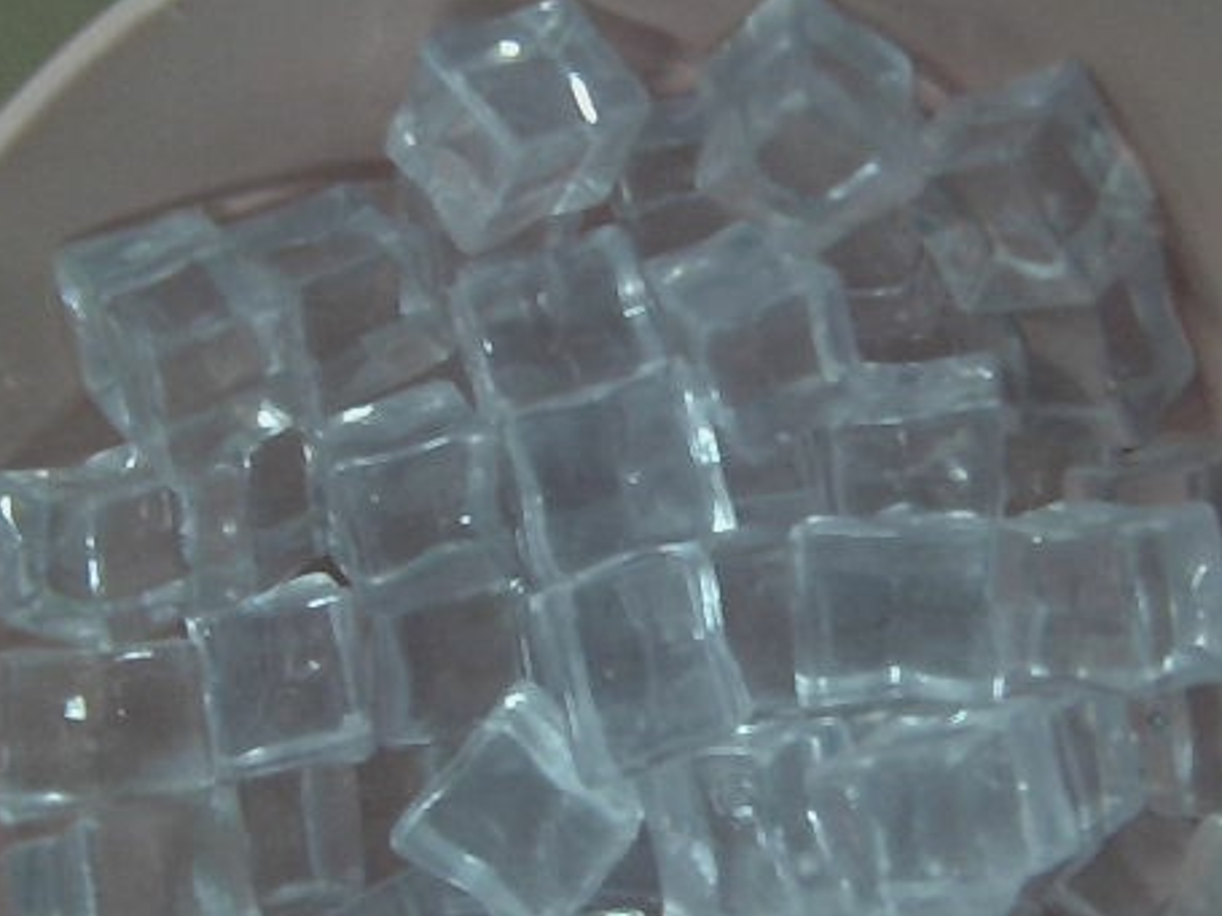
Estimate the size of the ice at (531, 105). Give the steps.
Real span ~ 2.9 cm
Endpoints: (423, 188), (607, 48)
Span in the image = sqrt((607 - 423)**2 + (188 - 48)**2) = 231 px
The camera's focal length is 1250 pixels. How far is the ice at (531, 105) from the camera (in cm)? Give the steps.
Depth = focal length * real span / span in the image = 1250 * 2.9 / 231 = 15.7 cm
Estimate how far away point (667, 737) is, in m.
0.156
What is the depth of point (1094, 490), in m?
0.167
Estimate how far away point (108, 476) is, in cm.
15.4
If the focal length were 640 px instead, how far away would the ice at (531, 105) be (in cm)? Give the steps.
Depth = focal length * real span / span in the image = 640 * 2.9 / 231 = 8.0 cm
